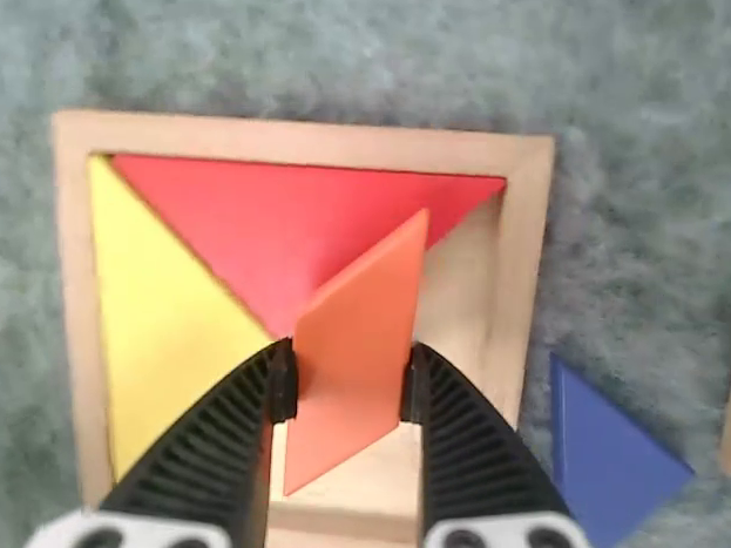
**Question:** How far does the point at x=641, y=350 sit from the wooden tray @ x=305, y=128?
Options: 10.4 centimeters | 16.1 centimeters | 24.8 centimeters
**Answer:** 10.4 centimeters

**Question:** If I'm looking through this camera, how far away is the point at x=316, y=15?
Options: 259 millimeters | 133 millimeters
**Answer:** 133 millimeters

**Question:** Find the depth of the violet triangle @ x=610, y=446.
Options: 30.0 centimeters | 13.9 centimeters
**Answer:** 13.9 centimeters

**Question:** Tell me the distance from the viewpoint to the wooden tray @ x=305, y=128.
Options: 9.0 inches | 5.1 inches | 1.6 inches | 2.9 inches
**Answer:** 5.1 inches

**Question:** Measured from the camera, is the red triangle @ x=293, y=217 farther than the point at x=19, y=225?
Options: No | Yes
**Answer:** No

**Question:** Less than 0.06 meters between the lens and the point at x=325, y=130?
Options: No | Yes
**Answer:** No

